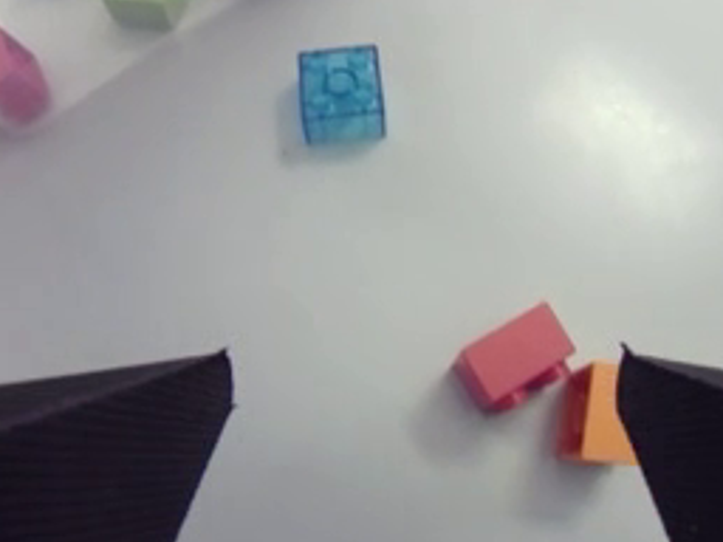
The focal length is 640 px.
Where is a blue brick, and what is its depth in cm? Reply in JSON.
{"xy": [340, 71], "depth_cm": 24.1}
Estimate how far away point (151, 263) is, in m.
0.228
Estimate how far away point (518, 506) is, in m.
0.202
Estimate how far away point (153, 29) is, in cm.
25.1
